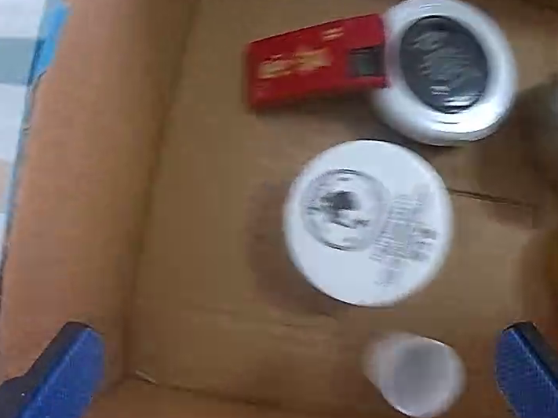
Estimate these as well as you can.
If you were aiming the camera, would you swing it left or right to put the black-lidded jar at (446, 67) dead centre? right
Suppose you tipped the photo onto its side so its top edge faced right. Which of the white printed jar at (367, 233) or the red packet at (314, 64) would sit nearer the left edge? the white printed jar
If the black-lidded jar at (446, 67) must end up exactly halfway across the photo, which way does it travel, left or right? left
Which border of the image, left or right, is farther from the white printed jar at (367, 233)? left
